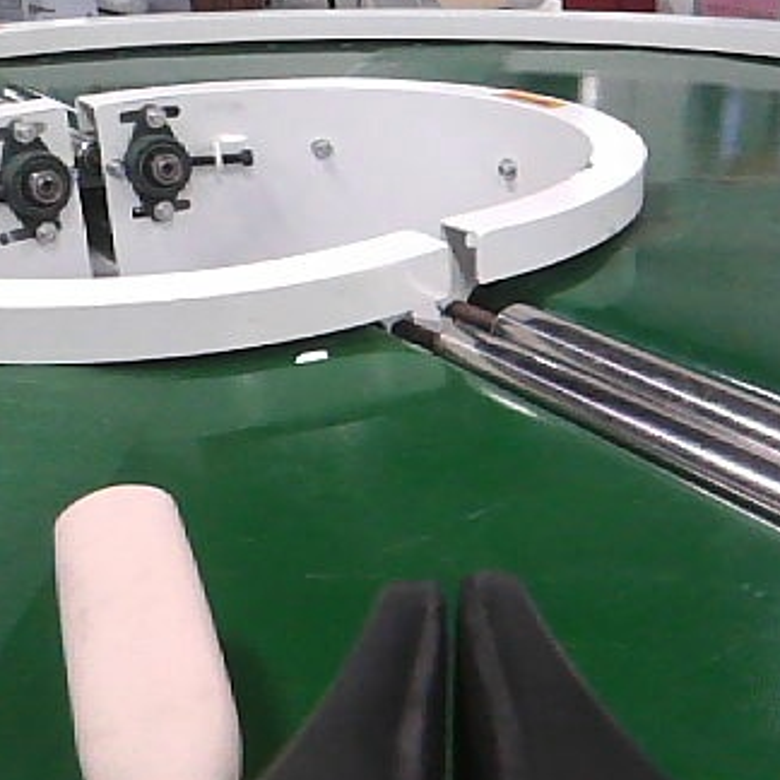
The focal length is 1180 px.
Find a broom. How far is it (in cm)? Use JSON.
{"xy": [145, 672], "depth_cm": 29.5}
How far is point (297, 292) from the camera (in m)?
0.616
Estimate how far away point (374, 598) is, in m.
0.420
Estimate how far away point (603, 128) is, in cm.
92.6
